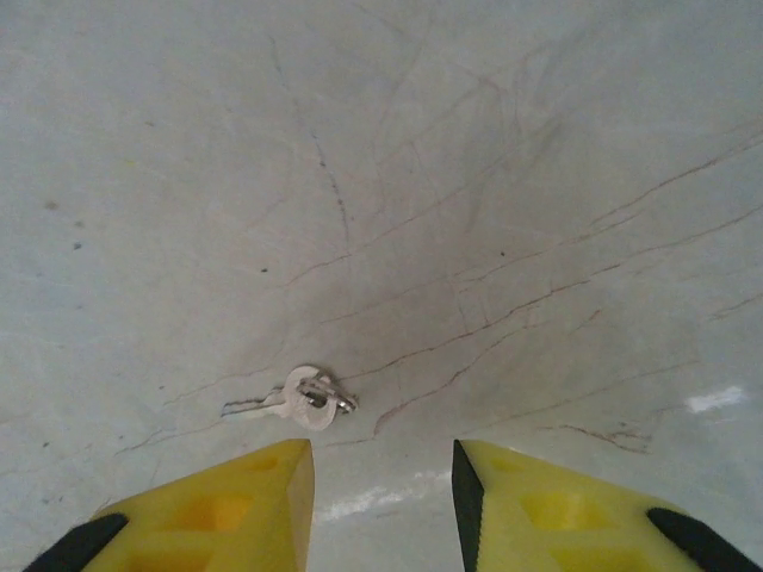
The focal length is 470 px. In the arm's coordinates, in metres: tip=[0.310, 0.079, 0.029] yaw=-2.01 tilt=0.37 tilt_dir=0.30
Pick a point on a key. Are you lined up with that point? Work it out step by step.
Key: at (299, 402)
Spot straight below the gripper: (402, 423)
Gap right in the picture ~ -0.025 m
Gap up in the picture ~ 0.002 m
Picture right, in the arm's axes = (cos(yaw), sin(yaw)) = (cos(-2.01), sin(-2.01)) = (-0.425, -0.905)
Picture up, in the arm's axes = (-sin(yaw), cos(yaw)) = (0.905, -0.425)
Move = gap right * picture right + gap up * picture up = -0.025 * (-0.425, -0.905) + 0.002 * (0.905, -0.425) = (0.012, 0.022) m
New position = tip + move = (0.310, 0.079) + (0.012, 0.022) = (0.322, 0.101) m
Length of the move = sqrt(0.012**2 + 0.022**2) = 0.025 m
Lined up (within 0.02 m)? 0.025 >= 0.02, so no
